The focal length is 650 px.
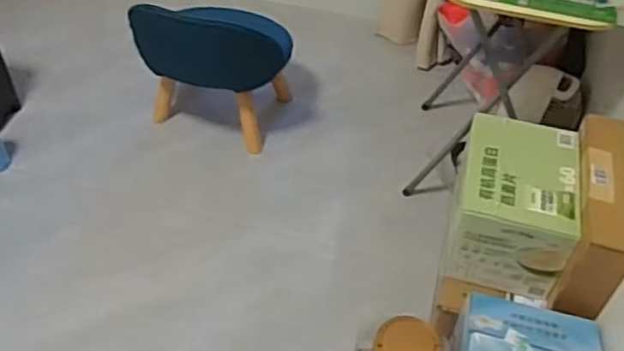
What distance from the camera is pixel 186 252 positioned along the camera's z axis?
1.76 metres

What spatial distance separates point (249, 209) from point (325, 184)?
24.4cm

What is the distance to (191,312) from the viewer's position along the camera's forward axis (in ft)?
5.30

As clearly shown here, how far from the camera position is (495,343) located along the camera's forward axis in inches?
44.69

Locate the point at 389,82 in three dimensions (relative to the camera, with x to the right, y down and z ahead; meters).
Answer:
(0.255, -0.306, 2.141)

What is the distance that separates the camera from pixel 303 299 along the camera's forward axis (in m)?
1.69

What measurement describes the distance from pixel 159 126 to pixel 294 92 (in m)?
0.46

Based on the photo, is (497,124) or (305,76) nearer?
(497,124)

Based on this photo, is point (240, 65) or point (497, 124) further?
point (240, 65)

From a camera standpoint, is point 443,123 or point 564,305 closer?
point 564,305

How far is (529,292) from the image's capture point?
1.30m

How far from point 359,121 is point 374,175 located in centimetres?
22.6

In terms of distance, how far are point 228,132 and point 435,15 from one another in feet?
2.46

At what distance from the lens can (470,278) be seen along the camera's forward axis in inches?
51.40

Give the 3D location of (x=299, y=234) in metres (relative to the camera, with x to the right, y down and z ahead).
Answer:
(-0.035, 0.170, 1.854)

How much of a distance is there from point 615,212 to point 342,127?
103.9 cm

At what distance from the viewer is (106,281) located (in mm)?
1603

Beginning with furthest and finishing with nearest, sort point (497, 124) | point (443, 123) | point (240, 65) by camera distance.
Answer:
point (443, 123)
point (240, 65)
point (497, 124)

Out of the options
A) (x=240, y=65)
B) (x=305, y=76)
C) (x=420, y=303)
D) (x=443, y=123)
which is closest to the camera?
(x=420, y=303)

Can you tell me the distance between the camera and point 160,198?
1.87m

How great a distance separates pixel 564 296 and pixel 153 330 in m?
0.91

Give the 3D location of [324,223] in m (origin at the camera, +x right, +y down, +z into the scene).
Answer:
(0.036, 0.140, 1.875)

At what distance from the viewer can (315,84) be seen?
217.9cm
